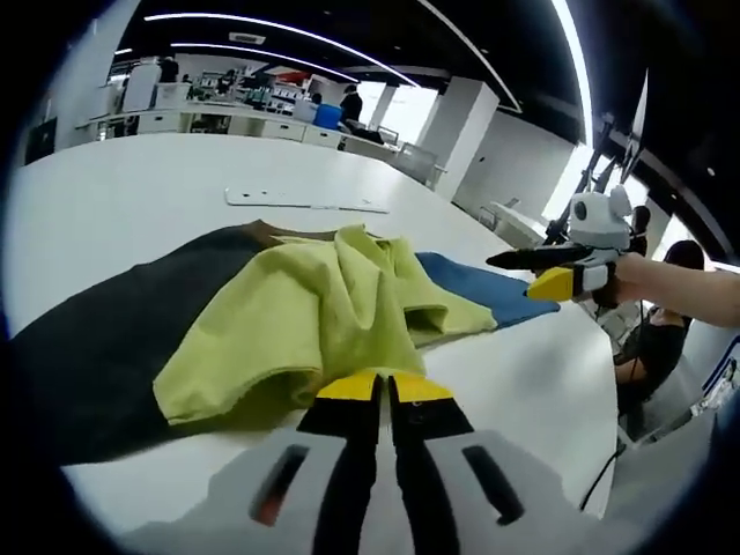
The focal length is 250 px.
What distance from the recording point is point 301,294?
124mm

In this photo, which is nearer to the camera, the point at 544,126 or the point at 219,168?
the point at 219,168

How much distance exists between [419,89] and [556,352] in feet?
21.06

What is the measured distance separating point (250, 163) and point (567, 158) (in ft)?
17.10

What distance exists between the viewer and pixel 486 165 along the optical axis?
4.45 metres

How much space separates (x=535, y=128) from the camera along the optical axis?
3.60m

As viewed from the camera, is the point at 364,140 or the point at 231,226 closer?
the point at 231,226

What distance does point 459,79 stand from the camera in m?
3.32

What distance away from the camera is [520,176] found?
4022 millimetres

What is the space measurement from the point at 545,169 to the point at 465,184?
180.2 centimetres

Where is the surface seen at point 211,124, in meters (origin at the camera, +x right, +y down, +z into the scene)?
(-2.941, -2.540, 2.847)

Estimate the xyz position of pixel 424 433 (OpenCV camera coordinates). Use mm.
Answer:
(14, 51, 64)

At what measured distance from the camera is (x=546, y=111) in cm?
303.8

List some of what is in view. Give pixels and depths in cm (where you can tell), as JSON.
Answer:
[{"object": "yellow-green garment", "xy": [311, 312], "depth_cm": 11.8}, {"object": "template", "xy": [303, 202], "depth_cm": 35.1}, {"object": "white table", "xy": [127, 174]}]

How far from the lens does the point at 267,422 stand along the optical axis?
10.3cm

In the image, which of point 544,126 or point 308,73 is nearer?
point 544,126

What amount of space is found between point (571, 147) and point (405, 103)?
158.44 inches

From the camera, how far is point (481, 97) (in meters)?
3.23
